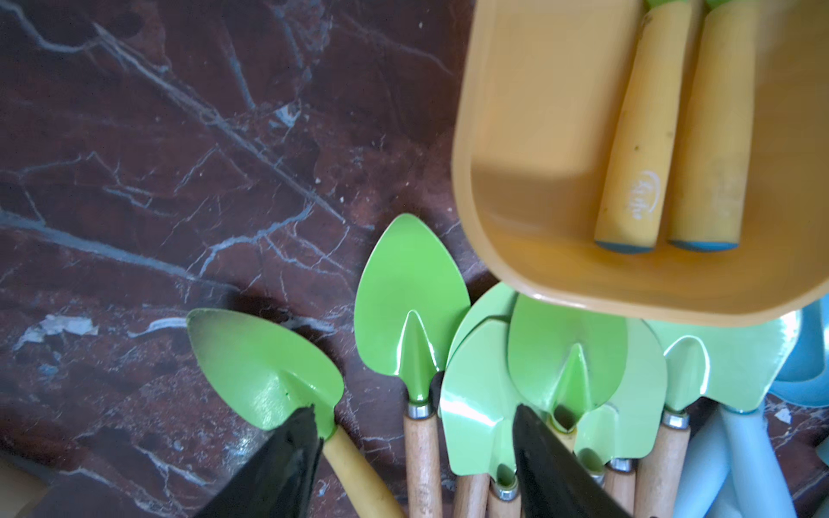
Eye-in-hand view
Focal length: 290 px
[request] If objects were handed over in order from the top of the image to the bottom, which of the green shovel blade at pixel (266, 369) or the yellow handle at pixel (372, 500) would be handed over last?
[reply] The yellow handle.
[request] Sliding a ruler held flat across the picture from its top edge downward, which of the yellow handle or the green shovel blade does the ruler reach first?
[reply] The green shovel blade.
